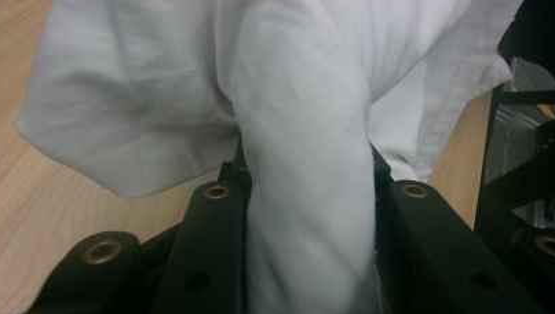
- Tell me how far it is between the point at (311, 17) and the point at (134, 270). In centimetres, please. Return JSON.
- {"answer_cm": 6.7}
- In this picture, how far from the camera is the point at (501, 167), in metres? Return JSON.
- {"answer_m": 1.143}
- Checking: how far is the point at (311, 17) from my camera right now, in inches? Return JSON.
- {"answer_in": 2.7}
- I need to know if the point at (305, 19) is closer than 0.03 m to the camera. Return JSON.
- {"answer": false}
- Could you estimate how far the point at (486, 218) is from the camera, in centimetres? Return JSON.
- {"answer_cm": 36.7}
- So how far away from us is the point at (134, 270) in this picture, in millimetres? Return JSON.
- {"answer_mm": 58}
